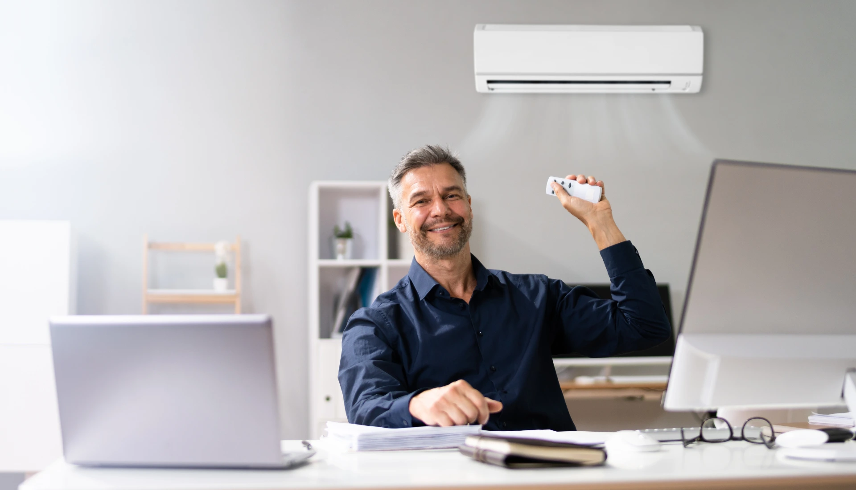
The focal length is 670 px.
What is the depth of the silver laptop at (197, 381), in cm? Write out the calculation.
Edge pixels: (63, 452), (312, 452)
True size: about 33.4 cm
Size in the image = 312 - 63 = 249 px
Depth = focal length * true size / size in the image = 670 * 33.4 / 249 = 89.9 cm
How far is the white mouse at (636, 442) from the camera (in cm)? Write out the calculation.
Edge pixels: (605, 442), (659, 442)
True size: about 8.4 cm
Size in the image = 659 - 605 = 54 px
Depth = focal length * true size / size in the image = 670 * 8.4 / 54 = 104.2 cm
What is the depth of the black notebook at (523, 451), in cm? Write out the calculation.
Edge pixels: (459, 448), (605, 459)
True size: about 19.5 cm
Size in the image = sqrt((605 - 459)^2 + (459 - 448)^2) = 146 px
Depth = focal length * true size / size in the image = 670 * 19.5 / 146 = 89.5 cm
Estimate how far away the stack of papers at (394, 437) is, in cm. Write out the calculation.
Edge pixels: (326, 429), (478, 433)
True size: about 24.7 cm
Size in the image = sqrt((478 - 326)^2 + (433 - 429)^2) = 152 px
Depth = focal length * true size / size in the image = 670 * 24.7 / 152 = 108.9 cm
